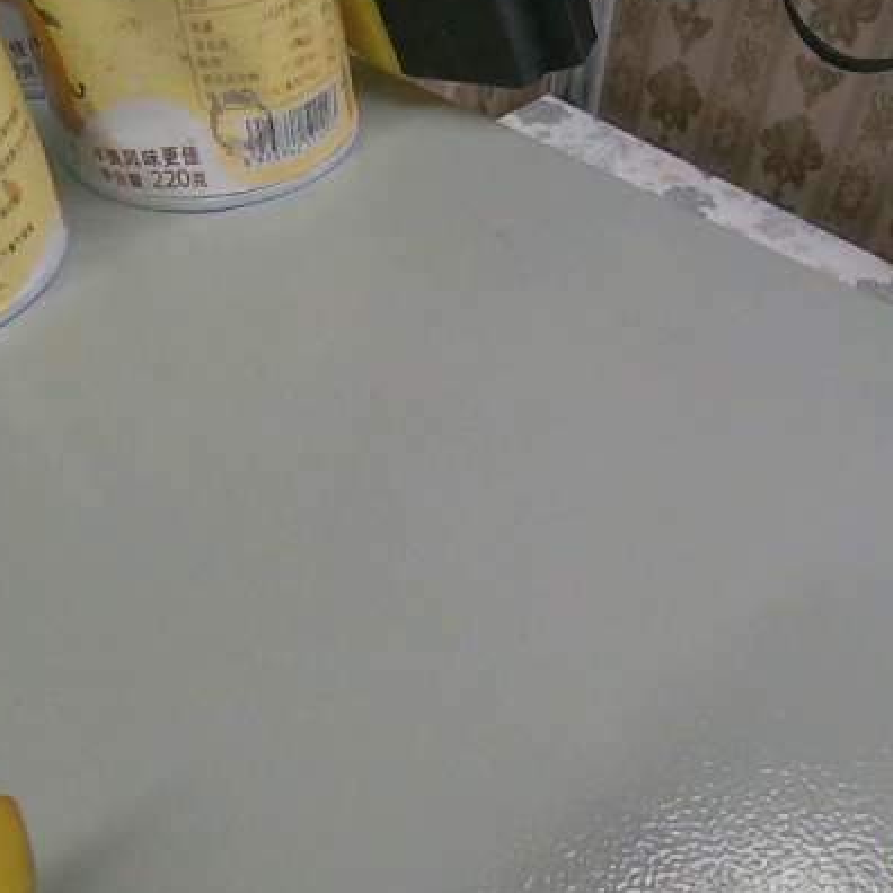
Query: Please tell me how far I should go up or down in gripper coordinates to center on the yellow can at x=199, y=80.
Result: 7.3 centimeters up.
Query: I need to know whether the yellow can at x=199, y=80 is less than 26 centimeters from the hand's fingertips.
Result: Yes.
